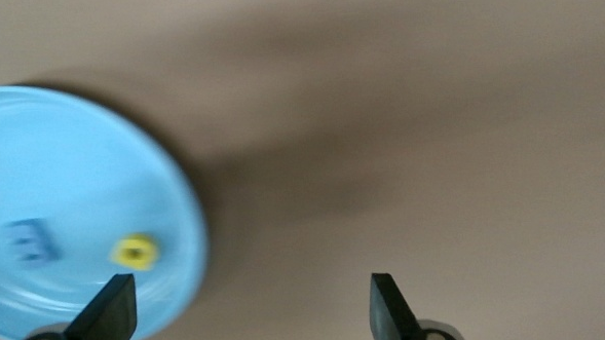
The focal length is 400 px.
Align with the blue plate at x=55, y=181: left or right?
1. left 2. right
1
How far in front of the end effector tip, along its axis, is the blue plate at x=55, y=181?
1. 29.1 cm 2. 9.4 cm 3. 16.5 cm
2
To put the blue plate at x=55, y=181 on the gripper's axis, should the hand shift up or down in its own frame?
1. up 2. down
1
